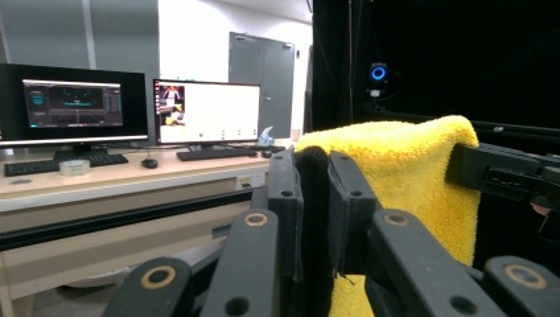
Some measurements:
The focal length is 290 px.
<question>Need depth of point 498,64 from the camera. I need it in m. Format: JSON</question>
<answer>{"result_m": 0.966}</answer>
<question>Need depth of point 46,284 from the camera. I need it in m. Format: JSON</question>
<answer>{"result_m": 1.111}</answer>
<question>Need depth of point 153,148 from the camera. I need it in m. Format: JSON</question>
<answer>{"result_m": 1.663}</answer>
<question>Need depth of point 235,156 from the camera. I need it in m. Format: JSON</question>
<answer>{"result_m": 1.605}</answer>
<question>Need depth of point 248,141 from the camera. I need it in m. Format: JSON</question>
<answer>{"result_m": 1.824}</answer>
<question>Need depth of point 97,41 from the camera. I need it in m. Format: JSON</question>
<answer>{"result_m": 1.524}</answer>
